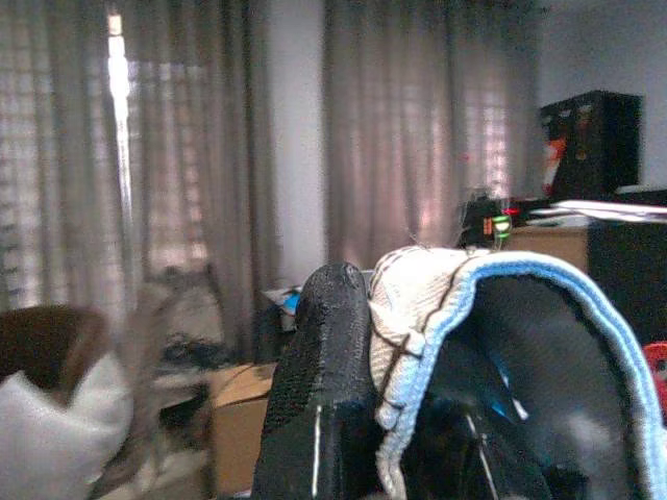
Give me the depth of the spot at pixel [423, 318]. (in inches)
The camera is 2.5 inches from the spot at pixel [423, 318].
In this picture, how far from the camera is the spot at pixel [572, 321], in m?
Approximately 0.074 metres.
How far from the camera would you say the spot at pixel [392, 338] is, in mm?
Looks like 62 millimetres.
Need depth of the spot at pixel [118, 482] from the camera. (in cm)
I'd estimate 95.6 centimetres.
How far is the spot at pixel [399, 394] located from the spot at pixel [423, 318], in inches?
Best guess: 0.5 inches.
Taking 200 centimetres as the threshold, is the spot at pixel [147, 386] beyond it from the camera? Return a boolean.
false
